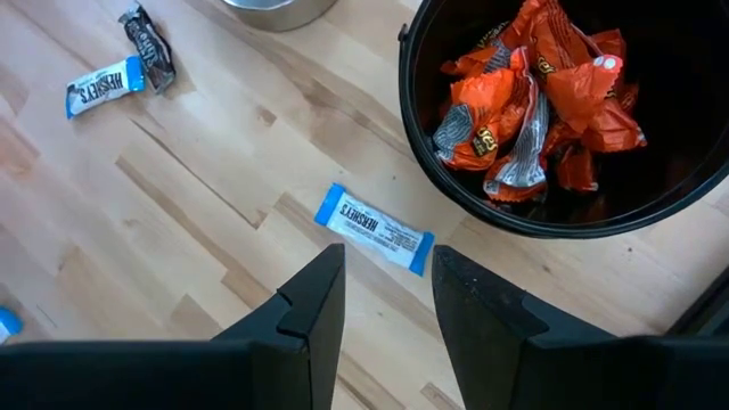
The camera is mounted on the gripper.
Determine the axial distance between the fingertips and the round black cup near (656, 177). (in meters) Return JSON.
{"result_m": 0.079}
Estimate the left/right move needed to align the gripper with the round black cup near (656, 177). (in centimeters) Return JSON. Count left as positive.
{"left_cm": -13.5}
